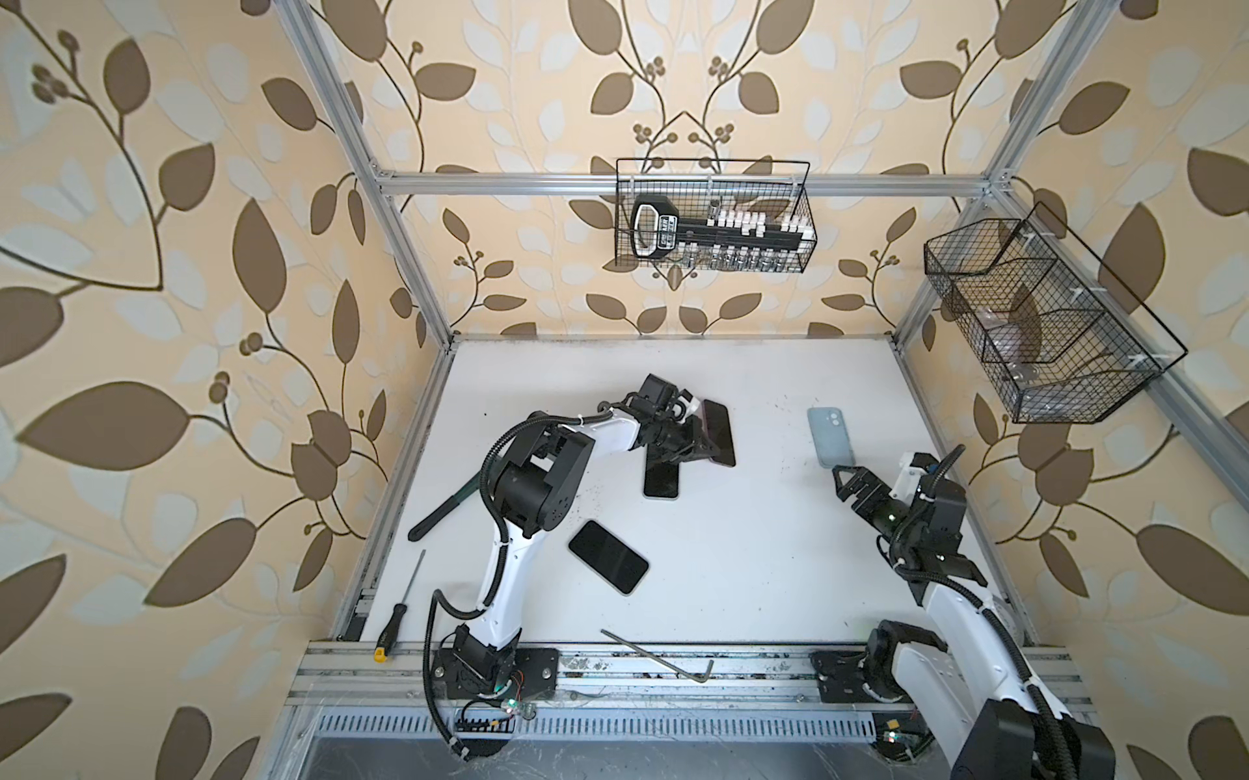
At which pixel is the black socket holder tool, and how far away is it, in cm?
(657, 231), 85.2 cm
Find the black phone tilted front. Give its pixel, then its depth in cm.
(593, 544), 88.1 cm
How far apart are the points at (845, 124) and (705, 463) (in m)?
0.678
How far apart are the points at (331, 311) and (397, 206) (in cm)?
28.7
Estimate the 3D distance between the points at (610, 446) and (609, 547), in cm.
26.9
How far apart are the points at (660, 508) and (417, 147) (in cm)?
82.9
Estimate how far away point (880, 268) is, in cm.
109.7
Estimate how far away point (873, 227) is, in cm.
102.8
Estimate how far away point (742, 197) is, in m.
0.937
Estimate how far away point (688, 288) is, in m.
1.143
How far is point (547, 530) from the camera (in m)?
0.588
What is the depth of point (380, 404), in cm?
99.6
